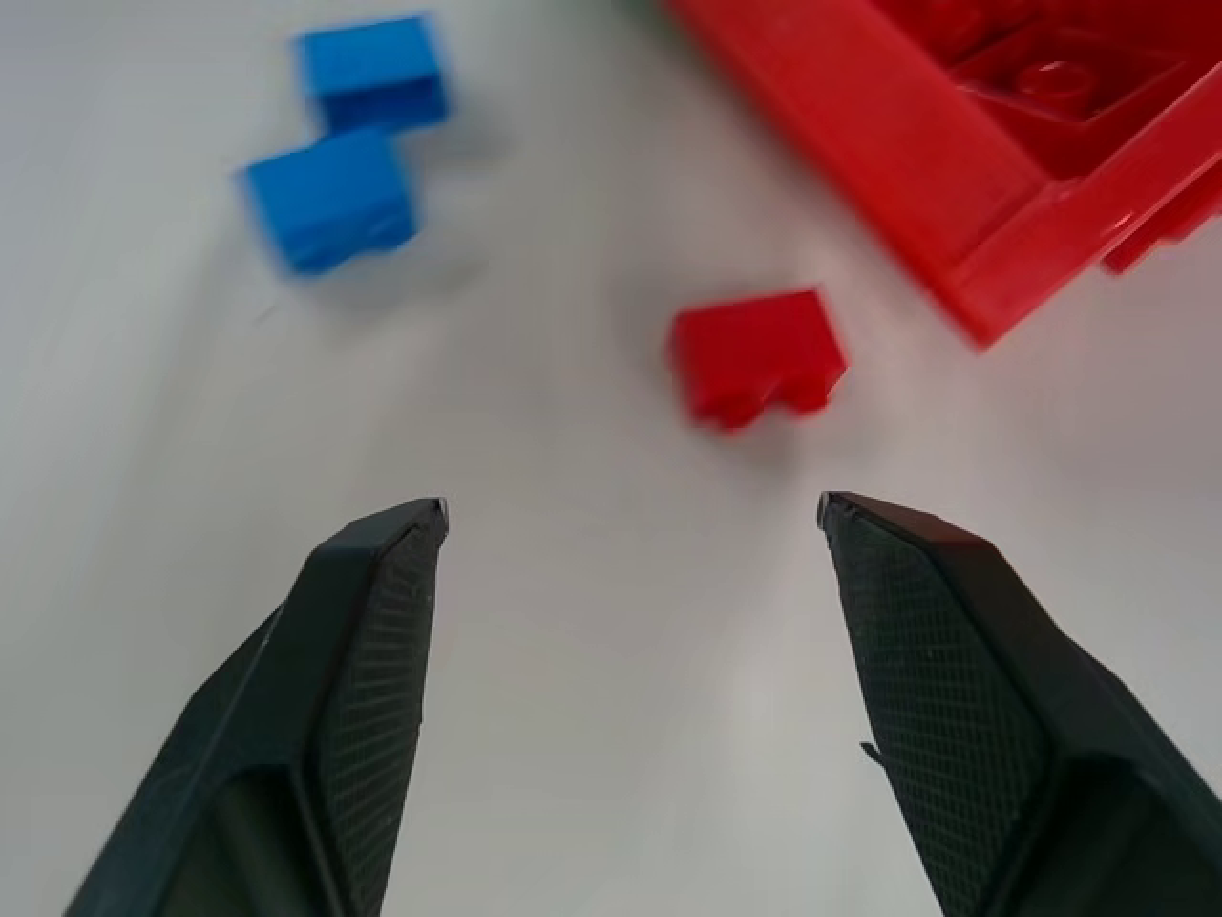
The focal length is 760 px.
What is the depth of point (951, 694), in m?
0.069
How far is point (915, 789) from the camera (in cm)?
7.6
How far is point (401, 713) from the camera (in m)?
0.078
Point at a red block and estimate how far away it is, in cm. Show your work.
Position in the image: (758, 356)
Opposite edges: (746, 298), (770, 409)
Size in pixels = √((770 − 746)² + (409 − 298)²) = 114 px
True size ≈ 2.4 cm
Depth = focal length × true size ÷ size in pixels = 760 × 2.4 ÷ 114 = 16.0 cm
